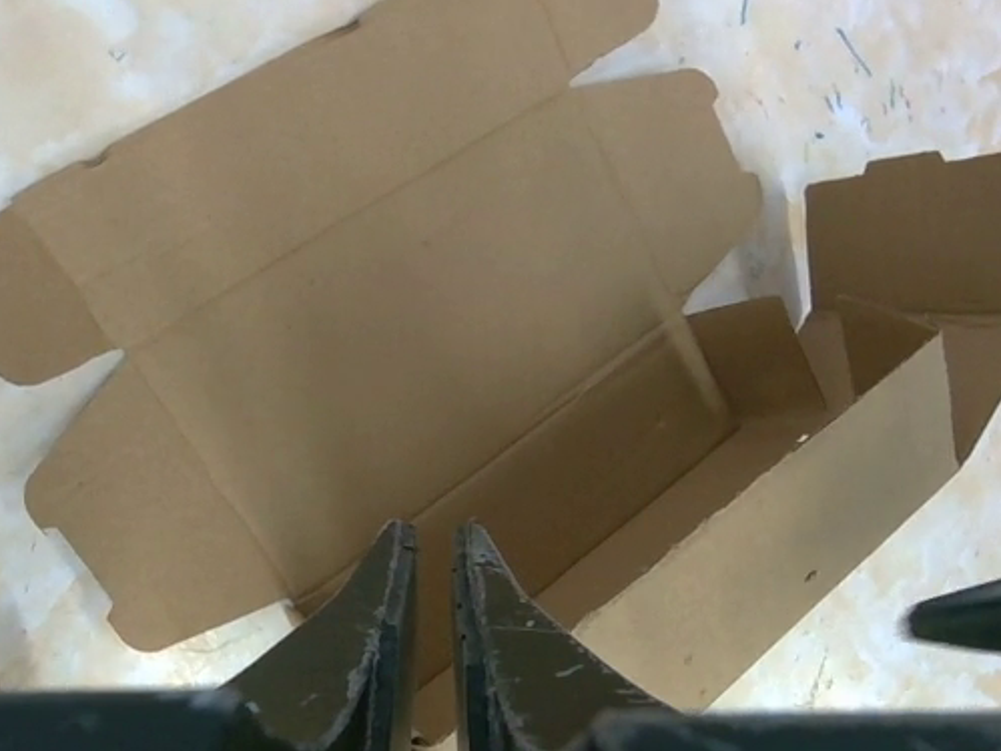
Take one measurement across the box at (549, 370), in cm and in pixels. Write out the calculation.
Actual size ≈ 22.3 cm
Endpoints: (363, 14), (717, 690)
Apparent size = √((717 - 363)² + (690 - 14)²) = 763 px
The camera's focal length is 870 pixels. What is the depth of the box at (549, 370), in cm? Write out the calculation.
Depth = focal length · actual size / apparent size = 870 · 22.3 / 763 = 25.4 cm
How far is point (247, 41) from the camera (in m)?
0.26
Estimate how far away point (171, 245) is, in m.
0.25
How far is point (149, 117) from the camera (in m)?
0.25
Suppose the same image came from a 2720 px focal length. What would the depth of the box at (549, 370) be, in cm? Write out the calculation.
Depth = focal length · actual size / apparent size = 2720 · 22.3 / 763 = 79.5 cm
